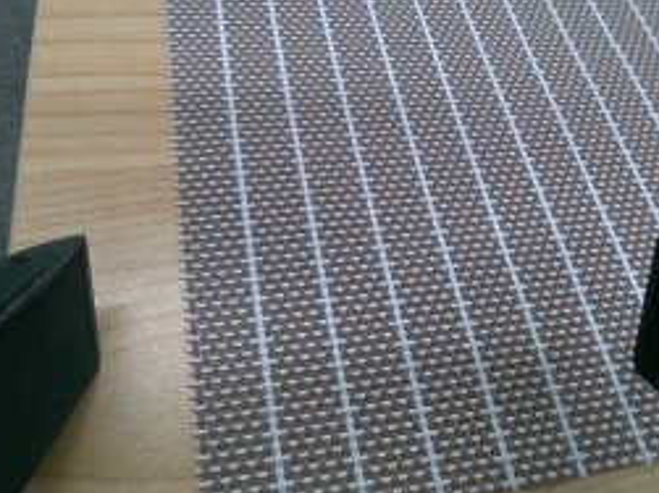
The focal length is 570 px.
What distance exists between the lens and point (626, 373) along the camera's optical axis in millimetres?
109

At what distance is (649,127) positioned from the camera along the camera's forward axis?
0.138 metres

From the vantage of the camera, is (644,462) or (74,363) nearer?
(74,363)

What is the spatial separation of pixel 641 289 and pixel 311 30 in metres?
0.094

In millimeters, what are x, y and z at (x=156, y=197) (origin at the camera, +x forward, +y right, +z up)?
(113, -35, 10)

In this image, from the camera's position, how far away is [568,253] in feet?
0.392

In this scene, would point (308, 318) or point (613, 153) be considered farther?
point (613, 153)

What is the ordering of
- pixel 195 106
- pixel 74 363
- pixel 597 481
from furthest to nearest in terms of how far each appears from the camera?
pixel 195 106
pixel 597 481
pixel 74 363

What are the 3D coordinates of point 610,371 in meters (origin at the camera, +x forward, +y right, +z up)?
(0.109, 0.053, -0.023)

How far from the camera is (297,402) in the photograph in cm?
9.9

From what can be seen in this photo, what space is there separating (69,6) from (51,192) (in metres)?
0.052

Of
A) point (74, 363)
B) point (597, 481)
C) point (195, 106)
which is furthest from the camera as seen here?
point (195, 106)

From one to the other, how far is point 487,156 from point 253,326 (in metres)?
0.065

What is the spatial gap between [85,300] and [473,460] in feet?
0.224

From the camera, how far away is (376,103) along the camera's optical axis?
0.428 feet

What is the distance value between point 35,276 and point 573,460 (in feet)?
0.299

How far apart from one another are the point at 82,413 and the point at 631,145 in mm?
130

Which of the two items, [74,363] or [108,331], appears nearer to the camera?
[74,363]

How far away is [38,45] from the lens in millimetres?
125

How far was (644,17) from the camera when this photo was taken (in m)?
0.157

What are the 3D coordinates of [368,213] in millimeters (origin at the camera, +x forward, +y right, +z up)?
(117, 8, 7)

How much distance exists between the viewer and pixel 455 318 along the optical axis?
4.31 inches

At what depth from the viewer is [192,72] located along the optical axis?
127 millimetres
